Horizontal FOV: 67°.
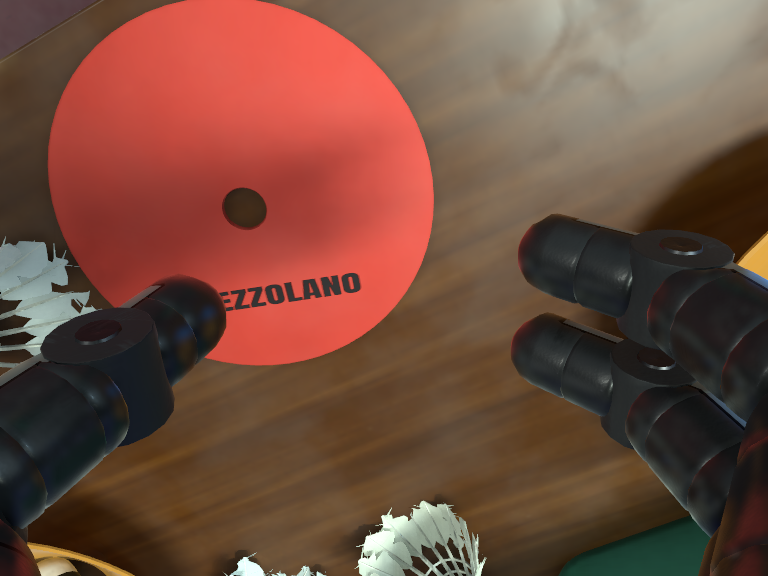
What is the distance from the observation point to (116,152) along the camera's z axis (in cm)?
21.9

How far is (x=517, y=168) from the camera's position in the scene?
0.746 feet

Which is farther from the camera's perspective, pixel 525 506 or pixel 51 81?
pixel 525 506

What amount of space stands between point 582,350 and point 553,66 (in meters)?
0.135

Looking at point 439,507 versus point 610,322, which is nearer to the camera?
point 610,322

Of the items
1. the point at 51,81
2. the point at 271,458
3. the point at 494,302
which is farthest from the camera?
the point at 271,458

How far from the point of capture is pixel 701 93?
0.216 meters

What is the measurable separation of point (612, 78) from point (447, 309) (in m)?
0.111

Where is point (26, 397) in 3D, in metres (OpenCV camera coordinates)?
(-0.053, 0.016, 0.086)

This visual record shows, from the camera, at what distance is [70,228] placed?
0.232m

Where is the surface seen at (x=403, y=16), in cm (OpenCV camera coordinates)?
(0.7, -9.4, 20.2)

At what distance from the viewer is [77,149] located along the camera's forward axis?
0.716ft

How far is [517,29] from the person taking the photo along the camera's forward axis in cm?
20.5

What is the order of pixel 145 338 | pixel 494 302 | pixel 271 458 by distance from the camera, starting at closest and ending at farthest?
1. pixel 145 338
2. pixel 494 302
3. pixel 271 458

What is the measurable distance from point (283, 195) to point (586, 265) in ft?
0.488

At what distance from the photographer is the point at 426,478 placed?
30.1 cm

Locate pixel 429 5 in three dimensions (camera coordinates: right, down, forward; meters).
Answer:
(0.016, -0.097, 0.201)

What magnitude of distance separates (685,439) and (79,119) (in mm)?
218

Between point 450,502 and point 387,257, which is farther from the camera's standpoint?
point 450,502

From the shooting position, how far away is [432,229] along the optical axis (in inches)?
9.37

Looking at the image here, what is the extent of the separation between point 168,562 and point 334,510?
10.2cm

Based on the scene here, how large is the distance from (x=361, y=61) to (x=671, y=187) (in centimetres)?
13.2

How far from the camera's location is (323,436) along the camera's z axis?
0.287 m
